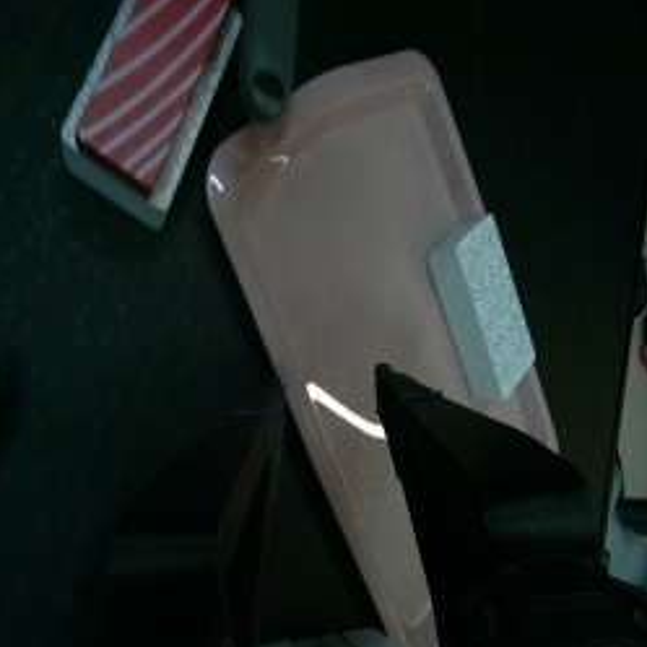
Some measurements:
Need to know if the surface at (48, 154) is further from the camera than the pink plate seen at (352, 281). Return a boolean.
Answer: False
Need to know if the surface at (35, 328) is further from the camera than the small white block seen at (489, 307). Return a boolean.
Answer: False
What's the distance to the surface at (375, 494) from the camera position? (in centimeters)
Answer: 20.9 cm
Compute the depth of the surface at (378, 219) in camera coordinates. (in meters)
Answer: 0.226 m
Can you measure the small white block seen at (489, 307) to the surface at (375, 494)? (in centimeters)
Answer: 10.1 cm
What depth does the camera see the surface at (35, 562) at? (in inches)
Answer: 5.7 in
